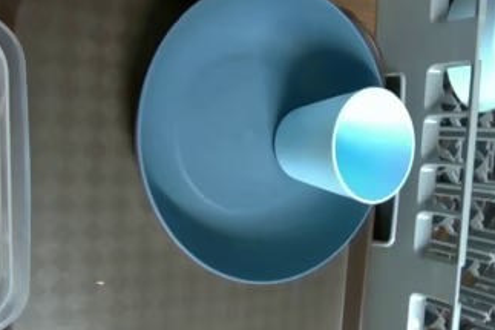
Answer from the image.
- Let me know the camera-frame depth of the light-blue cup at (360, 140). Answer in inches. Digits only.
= 14.4
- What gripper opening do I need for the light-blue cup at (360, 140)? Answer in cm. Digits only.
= 9.7
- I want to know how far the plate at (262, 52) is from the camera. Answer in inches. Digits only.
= 14.6
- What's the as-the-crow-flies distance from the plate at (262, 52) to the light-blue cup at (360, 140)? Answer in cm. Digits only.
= 9.8
